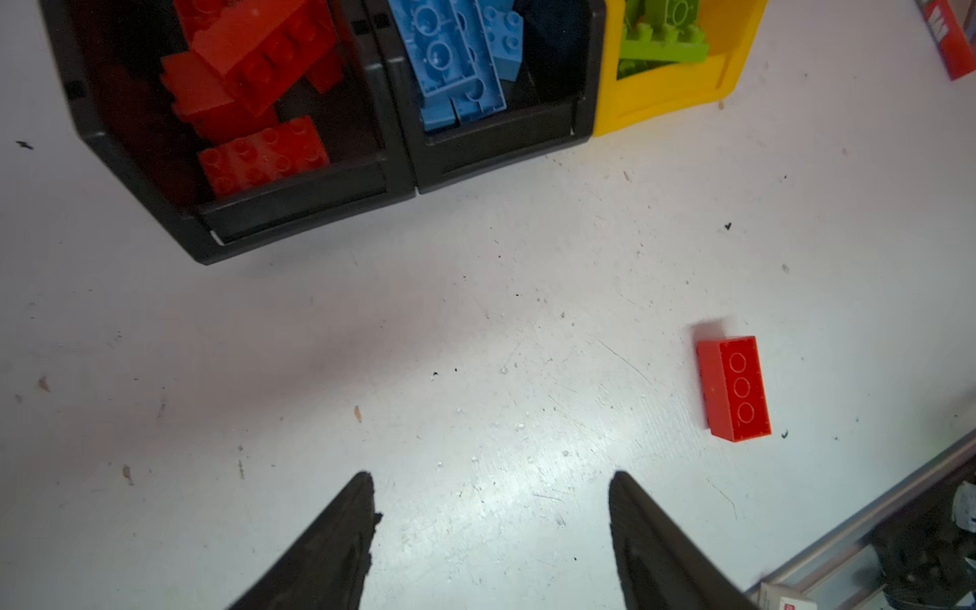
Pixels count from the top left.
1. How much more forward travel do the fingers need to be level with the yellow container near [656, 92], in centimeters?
Around 20 cm.
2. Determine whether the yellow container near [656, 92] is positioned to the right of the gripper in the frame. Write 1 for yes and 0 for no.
1
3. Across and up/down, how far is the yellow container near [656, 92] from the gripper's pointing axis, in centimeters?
Right by 11 cm; up by 10 cm.
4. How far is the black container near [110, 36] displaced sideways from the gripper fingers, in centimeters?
Left by 17 cm.
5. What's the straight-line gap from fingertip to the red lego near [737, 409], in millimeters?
Around 220 mm.
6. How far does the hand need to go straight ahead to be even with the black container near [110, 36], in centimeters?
Around 13 cm.
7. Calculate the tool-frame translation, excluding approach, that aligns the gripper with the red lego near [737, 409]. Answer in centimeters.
Right by 17 cm; down by 8 cm.
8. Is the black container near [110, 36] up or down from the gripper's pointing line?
Up.
